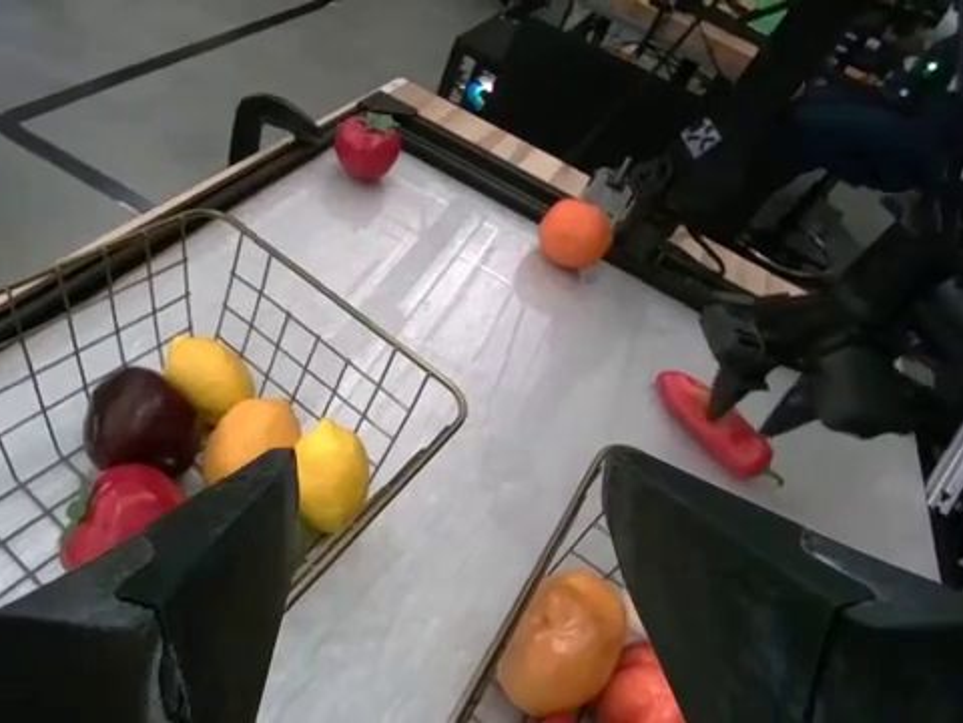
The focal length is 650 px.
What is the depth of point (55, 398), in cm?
44.2
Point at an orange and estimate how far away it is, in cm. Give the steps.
Position in the image: (574, 231)
Opposite edges: (540, 233), (610, 233)
Apparent size = 610 - 540 = 70 px
Real size ≈ 7.4 cm
Distance = focal length × real size / apparent size = 650 × 7.4 / 70 = 68.7 cm
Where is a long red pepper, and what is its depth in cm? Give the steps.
Position in the image: (731, 440)
Opposite edges: (659, 373), (764, 470)
Apparent size = √((764 - 659)² + (470 - 373)²) = 143 px
Real size ≈ 12.3 cm
Distance = focal length × real size / apparent size = 650 × 12.3 / 143 = 55.9 cm
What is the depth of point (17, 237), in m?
1.776
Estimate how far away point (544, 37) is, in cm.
192.9
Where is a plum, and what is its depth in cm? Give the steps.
Position in the image: (141, 418)
Opposite edges: (87, 415), (197, 426)
Apparent size = √((197 - 87)² + (426 - 415)²) = 111 px
Real size ≈ 6.4 cm
Distance = focal length × real size / apparent size = 650 × 6.4 / 111 = 37.5 cm
